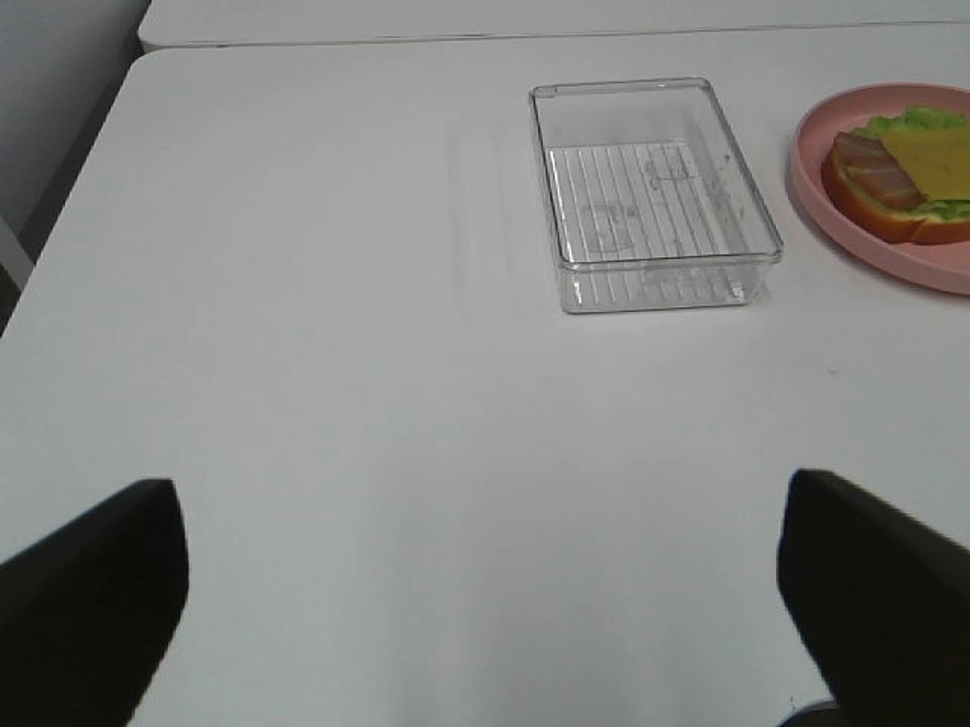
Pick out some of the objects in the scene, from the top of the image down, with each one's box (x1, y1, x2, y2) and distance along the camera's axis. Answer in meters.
clear plastic container: [530, 77, 782, 314]; 0.548 m
pink plate: [790, 83, 970, 295]; 0.467 m

